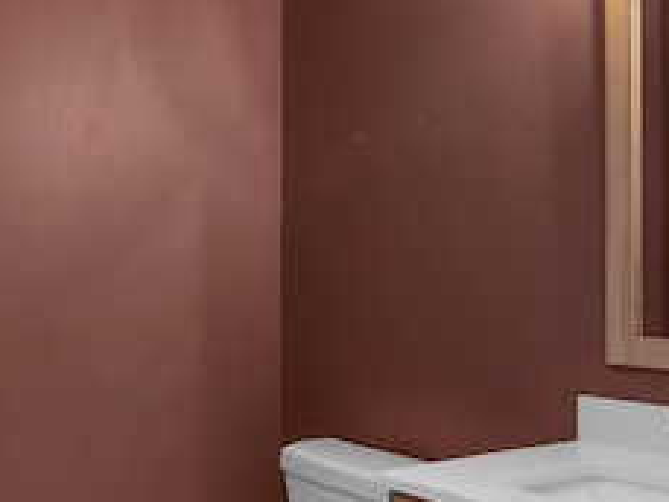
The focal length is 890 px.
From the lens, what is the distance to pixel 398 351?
1971 mm

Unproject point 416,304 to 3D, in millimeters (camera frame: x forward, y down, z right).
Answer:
(1940, 118, 163)

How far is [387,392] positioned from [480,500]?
78cm

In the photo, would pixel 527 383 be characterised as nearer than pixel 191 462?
Yes

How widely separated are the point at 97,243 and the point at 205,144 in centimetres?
38

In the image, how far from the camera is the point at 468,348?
184 centimetres

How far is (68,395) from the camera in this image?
189 cm

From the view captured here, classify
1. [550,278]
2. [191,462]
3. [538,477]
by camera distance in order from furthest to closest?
[191,462] > [550,278] > [538,477]

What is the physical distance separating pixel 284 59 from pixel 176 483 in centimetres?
109

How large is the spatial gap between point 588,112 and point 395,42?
1.64ft

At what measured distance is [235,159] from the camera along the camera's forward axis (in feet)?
7.26

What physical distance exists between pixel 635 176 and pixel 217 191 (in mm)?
975

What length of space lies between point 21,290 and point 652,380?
48.2 inches

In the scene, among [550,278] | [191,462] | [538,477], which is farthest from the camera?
[191,462]

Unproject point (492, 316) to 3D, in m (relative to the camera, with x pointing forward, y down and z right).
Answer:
(1.80, 0.13, 0.30)

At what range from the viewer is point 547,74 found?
67.7 inches

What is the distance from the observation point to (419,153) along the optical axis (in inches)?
76.4

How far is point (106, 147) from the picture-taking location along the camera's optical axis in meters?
1.96

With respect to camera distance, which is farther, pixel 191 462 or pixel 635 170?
pixel 191 462

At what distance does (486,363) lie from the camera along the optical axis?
1.81 metres

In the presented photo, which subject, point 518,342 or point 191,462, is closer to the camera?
point 518,342

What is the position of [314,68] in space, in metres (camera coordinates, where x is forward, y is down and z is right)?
(2.21, -0.44, -0.06)

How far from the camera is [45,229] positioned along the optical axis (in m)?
1.87
